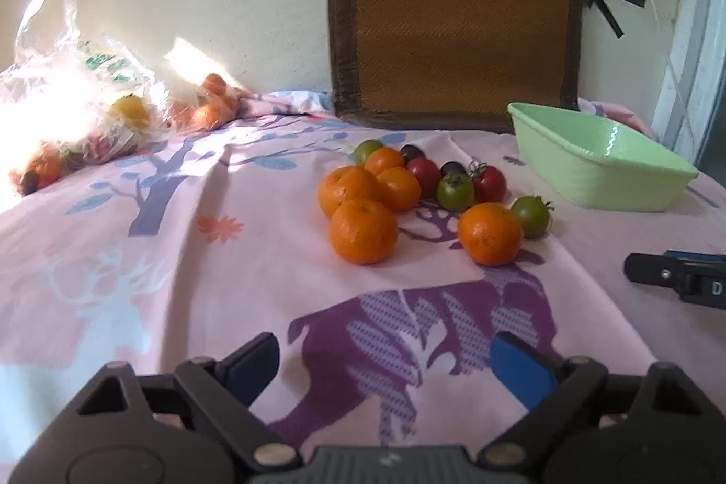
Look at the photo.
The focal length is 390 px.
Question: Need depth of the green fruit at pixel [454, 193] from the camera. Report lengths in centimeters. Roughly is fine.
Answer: about 27 cm

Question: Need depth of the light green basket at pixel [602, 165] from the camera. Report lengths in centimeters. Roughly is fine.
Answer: about 27 cm

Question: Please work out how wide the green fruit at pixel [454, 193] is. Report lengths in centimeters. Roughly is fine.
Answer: about 3 cm

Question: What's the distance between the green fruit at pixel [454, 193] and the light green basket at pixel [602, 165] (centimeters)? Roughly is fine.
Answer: about 13 cm

